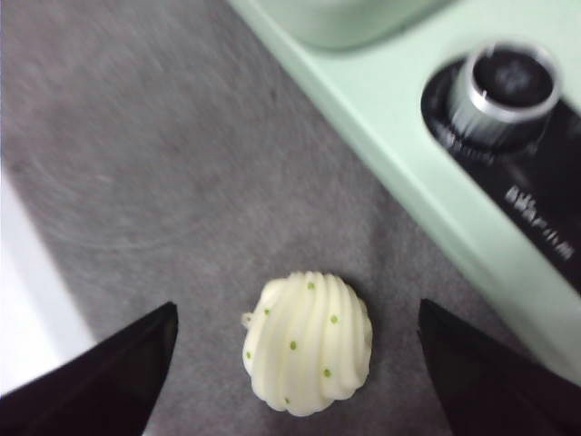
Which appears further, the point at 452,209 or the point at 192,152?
the point at 192,152

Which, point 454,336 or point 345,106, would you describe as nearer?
point 454,336

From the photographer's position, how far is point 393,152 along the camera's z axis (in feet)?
0.505

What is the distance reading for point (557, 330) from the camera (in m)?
0.132

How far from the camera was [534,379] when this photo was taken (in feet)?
0.256

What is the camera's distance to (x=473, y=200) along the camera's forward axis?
146 millimetres

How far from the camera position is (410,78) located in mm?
162

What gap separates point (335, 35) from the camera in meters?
0.157

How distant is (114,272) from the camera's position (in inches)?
8.00

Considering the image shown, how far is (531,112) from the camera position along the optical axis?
0.439 ft

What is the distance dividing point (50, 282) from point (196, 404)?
95 mm

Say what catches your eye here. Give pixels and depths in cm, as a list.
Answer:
- counter [136,163]: 22.1 cm
- ridged bun [309,341]: 16.1 cm

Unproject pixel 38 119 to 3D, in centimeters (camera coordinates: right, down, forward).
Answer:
(-14.6, -5.5, 23.2)

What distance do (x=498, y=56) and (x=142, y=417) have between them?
0.154m

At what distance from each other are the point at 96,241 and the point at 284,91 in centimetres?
12.7

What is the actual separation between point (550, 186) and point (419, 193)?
45 mm

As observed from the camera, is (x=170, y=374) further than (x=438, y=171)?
Yes

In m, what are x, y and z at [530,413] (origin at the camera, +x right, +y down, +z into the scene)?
(0.041, 0.035, 0.072)
